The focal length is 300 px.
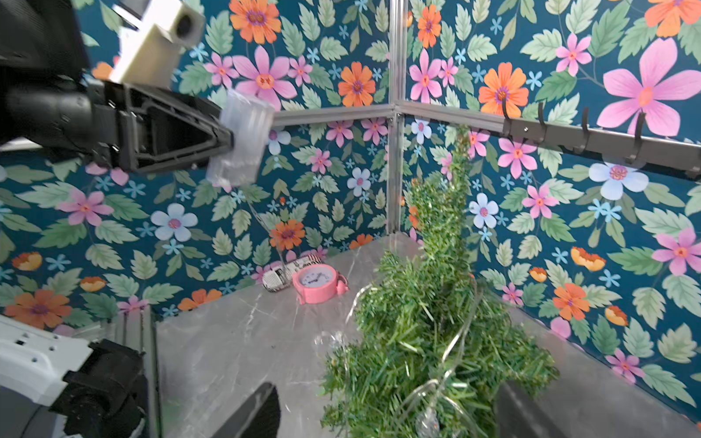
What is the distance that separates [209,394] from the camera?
556 millimetres

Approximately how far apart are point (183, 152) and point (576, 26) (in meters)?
0.613

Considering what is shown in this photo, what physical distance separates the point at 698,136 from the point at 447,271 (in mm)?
463

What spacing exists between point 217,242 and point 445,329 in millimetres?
706

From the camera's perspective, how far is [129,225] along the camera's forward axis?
2.287 feet

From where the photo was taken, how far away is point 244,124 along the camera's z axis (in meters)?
0.267

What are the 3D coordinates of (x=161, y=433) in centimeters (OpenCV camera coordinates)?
(-30.5, 32.8, 50.4)

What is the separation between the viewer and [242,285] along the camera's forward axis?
883mm

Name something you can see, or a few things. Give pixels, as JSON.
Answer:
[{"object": "string light", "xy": [426, 425]}]

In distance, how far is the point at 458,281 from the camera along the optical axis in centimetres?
23.1

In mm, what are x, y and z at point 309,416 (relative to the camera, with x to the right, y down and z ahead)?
(-67, 316, 502)

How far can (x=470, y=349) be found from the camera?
22.9cm

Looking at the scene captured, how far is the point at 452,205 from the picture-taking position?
21.8cm

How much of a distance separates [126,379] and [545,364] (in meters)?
0.548

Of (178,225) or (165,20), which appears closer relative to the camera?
(165,20)

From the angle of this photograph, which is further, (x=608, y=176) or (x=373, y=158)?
(x=373, y=158)

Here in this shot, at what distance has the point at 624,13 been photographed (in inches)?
16.25
